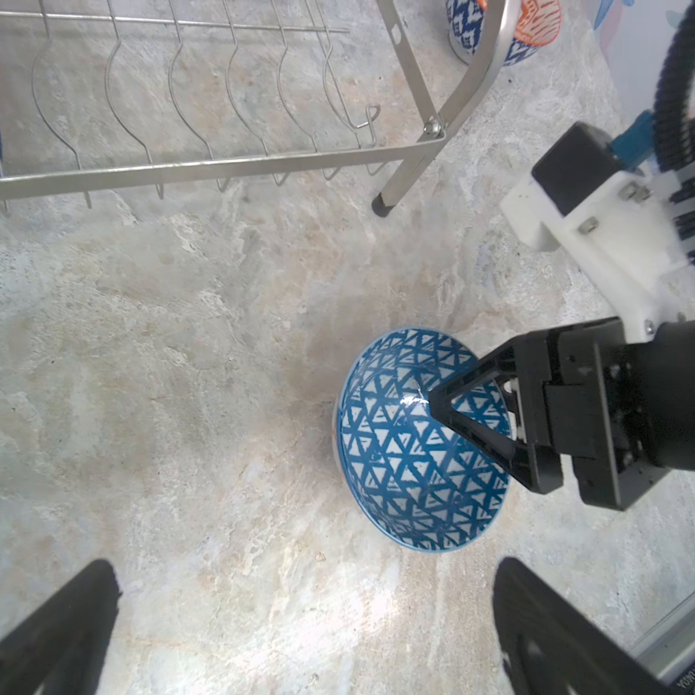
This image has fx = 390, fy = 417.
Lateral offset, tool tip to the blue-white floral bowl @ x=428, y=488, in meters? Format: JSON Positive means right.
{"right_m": 0.081}
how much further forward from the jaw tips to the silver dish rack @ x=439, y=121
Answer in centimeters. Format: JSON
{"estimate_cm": 20.6}
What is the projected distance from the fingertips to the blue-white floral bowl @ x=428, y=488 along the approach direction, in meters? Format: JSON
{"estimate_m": 0.126}
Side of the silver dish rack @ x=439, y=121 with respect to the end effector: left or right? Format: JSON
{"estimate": "right"}
